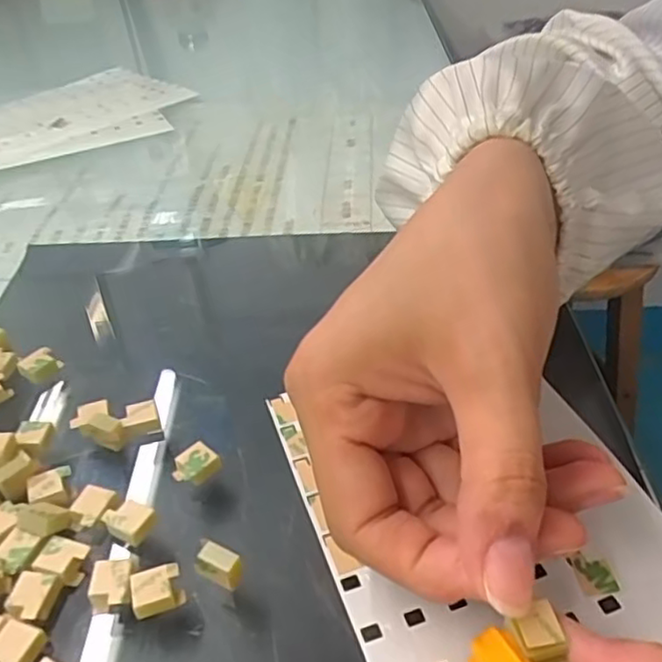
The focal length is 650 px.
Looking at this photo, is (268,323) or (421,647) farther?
(268,323)

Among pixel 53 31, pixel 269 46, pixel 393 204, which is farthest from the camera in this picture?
pixel 269 46

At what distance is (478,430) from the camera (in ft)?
0.490

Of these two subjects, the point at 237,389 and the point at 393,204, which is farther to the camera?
the point at 237,389

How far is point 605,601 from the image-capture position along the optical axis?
168 mm

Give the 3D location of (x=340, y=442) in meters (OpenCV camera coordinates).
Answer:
(0.002, 0.027, 0.159)

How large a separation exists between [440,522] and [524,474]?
33mm

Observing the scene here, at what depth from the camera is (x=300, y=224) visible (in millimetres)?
324

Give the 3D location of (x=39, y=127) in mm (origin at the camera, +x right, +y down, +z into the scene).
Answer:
(-182, -127, 408)

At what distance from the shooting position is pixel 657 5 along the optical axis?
0.318 meters

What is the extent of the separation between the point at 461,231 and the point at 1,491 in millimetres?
154

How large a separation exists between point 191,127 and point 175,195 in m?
0.088

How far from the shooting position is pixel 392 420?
167 mm

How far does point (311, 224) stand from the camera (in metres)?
0.323

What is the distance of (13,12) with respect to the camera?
73.2cm

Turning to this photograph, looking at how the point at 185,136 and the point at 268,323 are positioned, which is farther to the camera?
the point at 268,323

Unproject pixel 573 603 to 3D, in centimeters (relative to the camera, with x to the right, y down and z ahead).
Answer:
(6.3, 7.1, 16.9)

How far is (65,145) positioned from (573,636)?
37.6 cm

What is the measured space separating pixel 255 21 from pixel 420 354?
77.8cm

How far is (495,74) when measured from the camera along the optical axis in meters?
0.221

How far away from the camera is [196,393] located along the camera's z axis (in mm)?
1125

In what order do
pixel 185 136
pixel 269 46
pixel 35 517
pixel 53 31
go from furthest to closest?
pixel 269 46 > pixel 53 31 > pixel 185 136 > pixel 35 517
